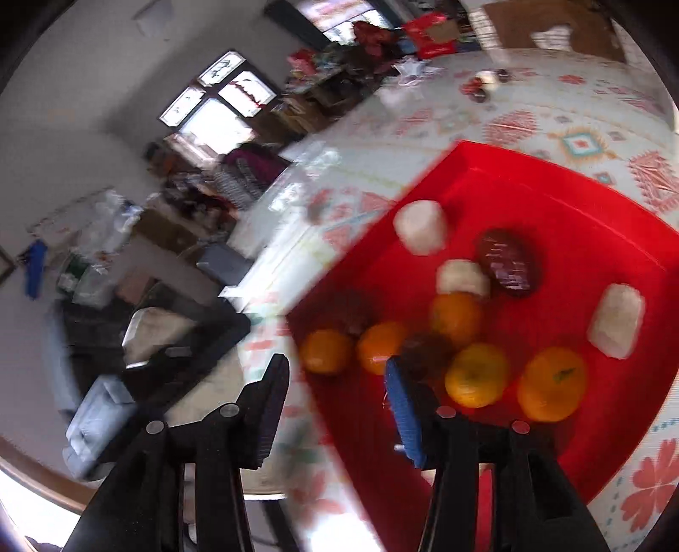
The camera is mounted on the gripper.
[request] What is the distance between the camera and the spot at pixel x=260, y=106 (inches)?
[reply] 152.0in.
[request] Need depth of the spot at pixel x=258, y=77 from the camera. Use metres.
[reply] 3.488m.
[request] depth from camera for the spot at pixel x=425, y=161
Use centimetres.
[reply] 26.4cm.
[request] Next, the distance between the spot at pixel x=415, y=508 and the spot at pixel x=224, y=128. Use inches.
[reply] 207.1in.
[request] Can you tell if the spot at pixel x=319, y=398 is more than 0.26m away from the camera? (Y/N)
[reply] N.
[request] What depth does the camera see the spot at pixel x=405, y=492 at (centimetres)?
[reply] 11.4cm.
